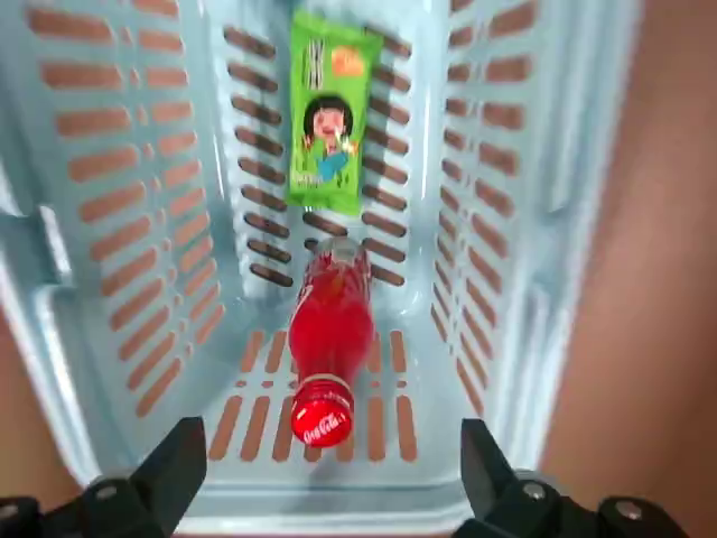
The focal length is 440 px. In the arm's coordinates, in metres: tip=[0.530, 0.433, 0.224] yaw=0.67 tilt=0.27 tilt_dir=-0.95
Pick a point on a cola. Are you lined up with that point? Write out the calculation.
Cola: pixel (327, 337)
Where the gripper would land: (349, 280)
Offset right in the image ≈ -0.010 m
Offset up in the image ≈ -0.011 m
Image right, in the arm's axes = (cos(yaw), sin(yaw)) = (cos(0.67), sin(0.67)) = (0.784, 0.621)
Image up, in the arm's axes = (-sin(yaw), cos(yaw)) = (-0.621, 0.784)
Move = offset right × image right + offset up × image up = -0.010 × (0.784, 0.621) + (-0.011) × (-0.621, 0.784) = (-0.001, -0.015) m
Goal = tip + move = (0.530, 0.433) + (-0.001, -0.015) = (0.529, 0.418) m
Length of the move = √((-0.001)² + (-0.015)²) = 0.015 m
Lined up (within 0.02 m)? 0.015 < 0.02, so yes
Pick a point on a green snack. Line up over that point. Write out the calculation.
Green snack: pixel (327, 112)
Where the gripper would land: (349, 280)
Offset right in the image ≈ -0.015 m
Offset up in the image ≈ 0.099 m
Image right, in the arm's axes = (cos(yaw), sin(yaw)) = (cos(0.67), sin(0.67)) = (0.784, 0.621)
Image up, in the arm's axes = (-sin(yaw), cos(yaw)) = (-0.621, 0.784)
Move = offset right × image right + offset up × image up = -0.015 × (0.784, 0.621) + 0.099 × (-0.621, 0.784) = (-0.073, 0.068) m
Goal = tip + move = (0.530, 0.433) + (-0.073, 0.068) = (0.457, 0.501) m
Length of the move = √((-0.073)² + 0.068²) = 0.100 m
Lined up already (within 0.02 m)? 0.100 ≥ 0.02, so no
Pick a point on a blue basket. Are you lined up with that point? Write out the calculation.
Blue basket: pixel (102, 223)
Where the gripper would land: (349, 280)
Offset right in the image ≈ -0.117 m
Offset up in the image ≈ 0.053 m
Image right, in the arm's axes = (cos(yaw), sin(yaw)) = (cos(0.67), sin(0.67)) = (0.784, 0.621)
Image up, in the arm's axes = (-sin(yaw), cos(yaw)) = (-0.621, 0.784)
Move = offset right × image right + offset up × image up = -0.117 × (0.784, 0.621) + 0.053 × (-0.621, 0.784) = (-0.125, -0.031) m
Goal = tip + move = (0.530, 0.433) + (-0.125, -0.031) = (0.405, 0.402) m
Length of the move = √((-0.125)² + (-0.031)²) = 0.129 m
Lined up (within 0.02 m)? 0.129 ≥ 0.02, so no
